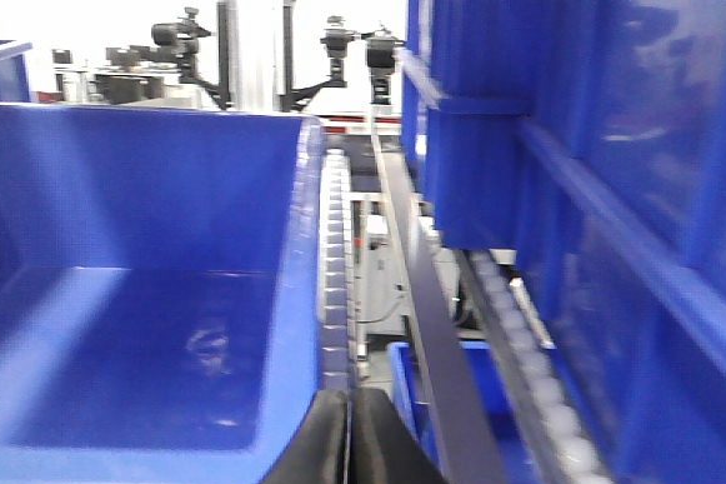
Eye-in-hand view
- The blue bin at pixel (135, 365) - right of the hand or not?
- No.
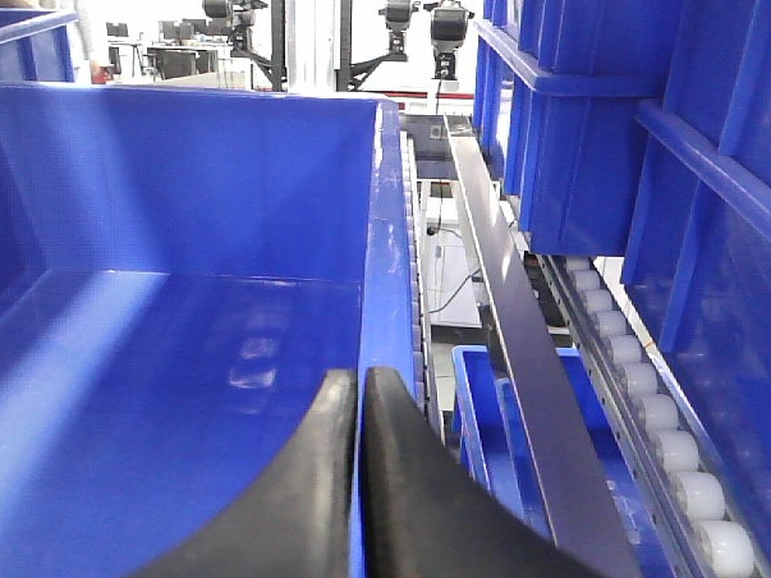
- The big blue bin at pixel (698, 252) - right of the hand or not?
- Yes.
